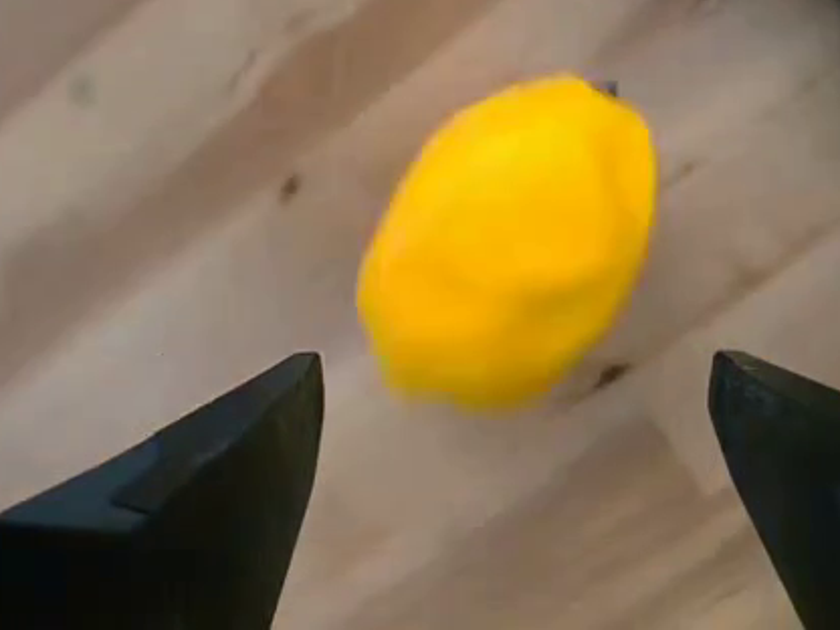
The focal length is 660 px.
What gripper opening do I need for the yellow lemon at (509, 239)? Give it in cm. 4.8cm
